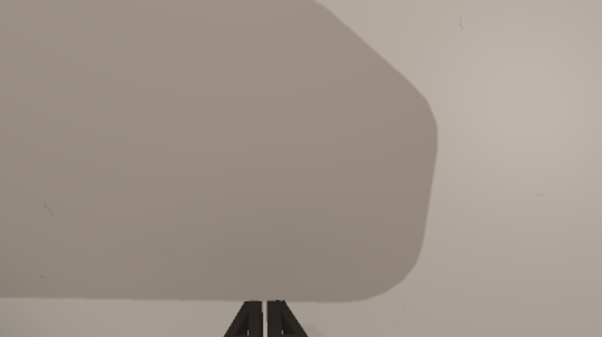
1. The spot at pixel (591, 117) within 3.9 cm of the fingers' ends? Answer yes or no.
no
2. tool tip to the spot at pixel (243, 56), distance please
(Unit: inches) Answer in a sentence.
The distance separating the spot at pixel (243, 56) from the fingertips is 2.4 in.
